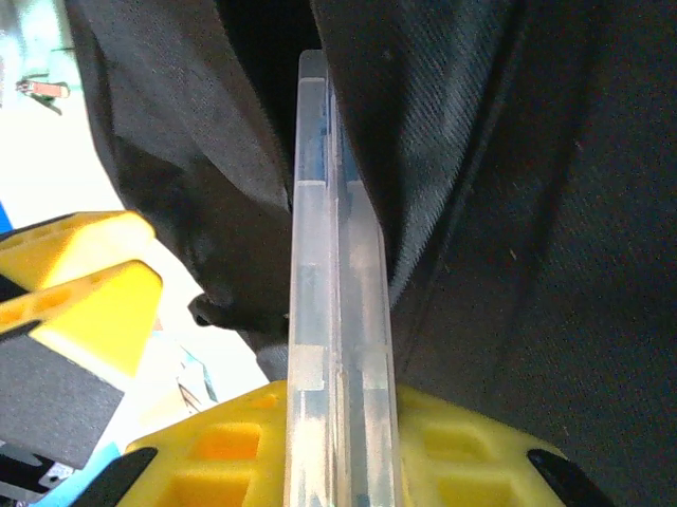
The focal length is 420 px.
Input: Find the distance between the spot at [132, 325] and the camera. Report lengths in mm. Answer in a sentence.
Output: Along the camera's viewing axis, the spot at [132, 325] is 137 millimeters out.
Input: how far is the spot at [547, 95] from the spot at [144, 327] in real life
Report lengths in mm. Answer in a sentence.
Output: The direct distance between the spot at [144, 327] and the spot at [547, 95] works out to 135 millimeters.
Input: depth of the spot at [49, 79]
Report lengths in mm. Answer in a sentence.
Output: Relative to the camera, the spot at [49, 79] sits at a depth of 362 millimeters.
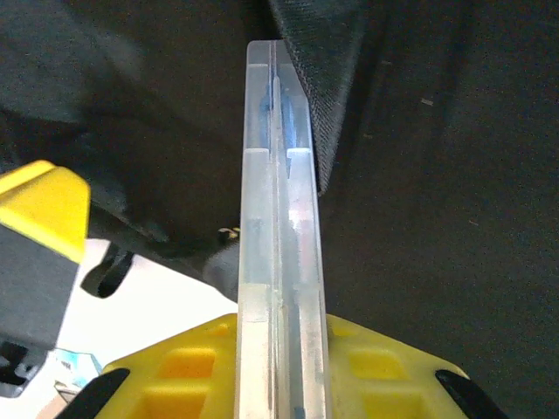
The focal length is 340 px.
Input: Find the distance between the spot at [108, 167] and the camera. Report lengths in mm. Answer in a sentence.
Output: Along the camera's viewing axis, the spot at [108, 167] is 190 millimeters out.
Input: how far is the spot at [468, 319] from the spot at [74, 351] in real life
Report lengths in mm. Answer in a sentence.
Output: The direct distance between the spot at [74, 351] and the spot at [468, 319] works out to 522 millimeters.
Input: depth of the spot at [41, 24]
Report lengths in mm. Answer in a sentence.
Output: Relative to the camera, the spot at [41, 24] sits at a depth of 158 millimeters.
